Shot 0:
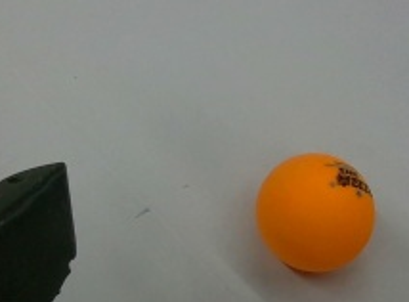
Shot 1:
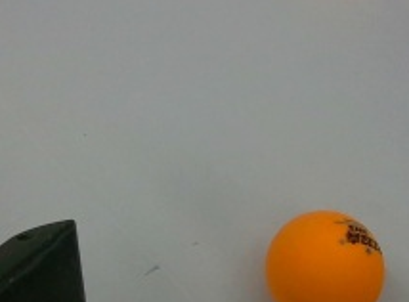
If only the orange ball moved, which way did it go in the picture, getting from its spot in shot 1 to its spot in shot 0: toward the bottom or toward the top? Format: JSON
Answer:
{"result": "toward the top"}
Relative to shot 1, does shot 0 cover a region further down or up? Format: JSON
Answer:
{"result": "down"}
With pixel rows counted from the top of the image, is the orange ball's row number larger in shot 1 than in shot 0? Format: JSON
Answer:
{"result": "yes"}
